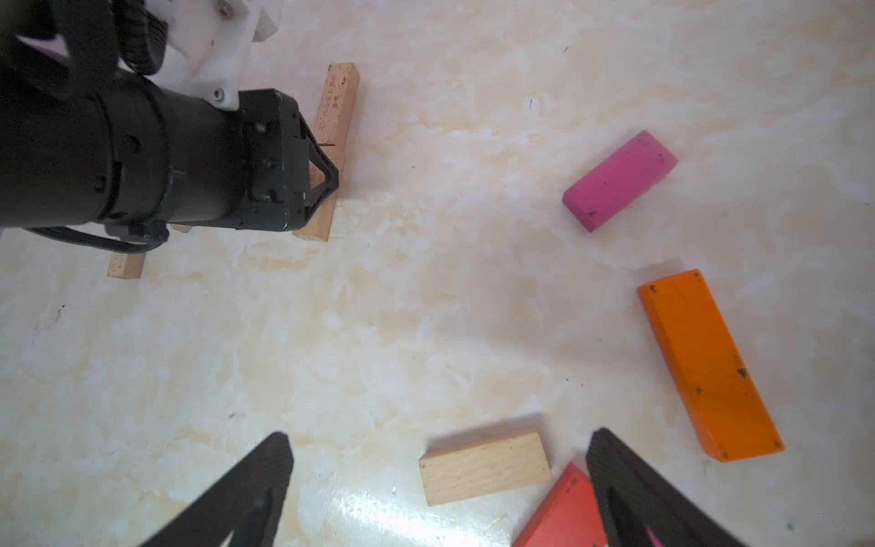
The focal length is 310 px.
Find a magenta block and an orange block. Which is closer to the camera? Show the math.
Magenta block: pixel (620, 180), depth ≈ 19.1 cm
Orange block: pixel (708, 364), depth ≈ 16.2 cm
Depths: 16.2 < 19.1
Answer: orange block
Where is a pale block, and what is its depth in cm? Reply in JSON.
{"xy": [485, 467], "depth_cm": 18.1}
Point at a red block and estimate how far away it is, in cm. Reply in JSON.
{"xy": [563, 511], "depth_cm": 16.6}
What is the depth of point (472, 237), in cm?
22.6
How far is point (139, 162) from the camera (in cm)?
10.2
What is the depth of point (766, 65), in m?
0.20
